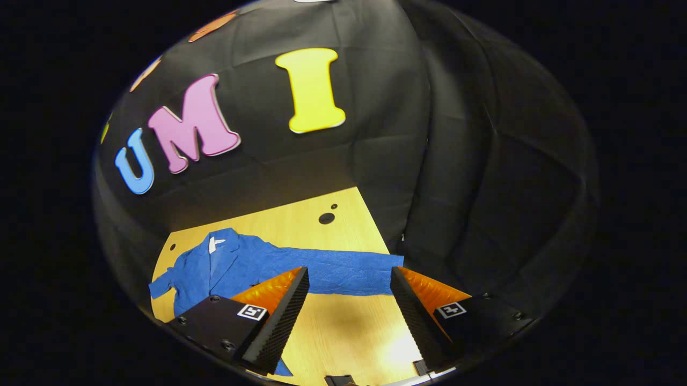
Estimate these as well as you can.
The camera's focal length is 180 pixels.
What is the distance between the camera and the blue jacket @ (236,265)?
41 cm.
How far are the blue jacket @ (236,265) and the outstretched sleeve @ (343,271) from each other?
I'd say 34 cm.
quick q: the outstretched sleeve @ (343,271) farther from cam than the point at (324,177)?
No
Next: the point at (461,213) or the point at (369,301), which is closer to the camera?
The point at (369,301) is nearer the lens.
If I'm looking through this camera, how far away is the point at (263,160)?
Its depth is about 51 cm.
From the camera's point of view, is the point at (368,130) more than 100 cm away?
No
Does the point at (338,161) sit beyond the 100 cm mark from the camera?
No
